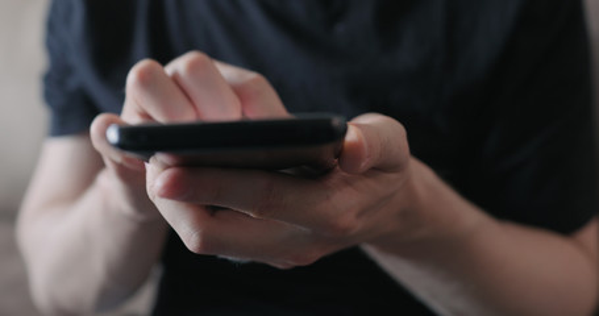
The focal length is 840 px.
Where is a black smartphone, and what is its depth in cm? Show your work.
Position in the image: (238, 142)
Edge pixels: (109, 142), (341, 142)
Span in pixels = 341 − 109 = 232 px
Real span ≈ 7.4 cm
Depth = focal length × real span / span in pixels = 840 × 7.4 / 232 = 26.8 cm
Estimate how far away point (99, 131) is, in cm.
36.0
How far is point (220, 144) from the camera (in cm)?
26.4
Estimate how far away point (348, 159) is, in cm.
30.9
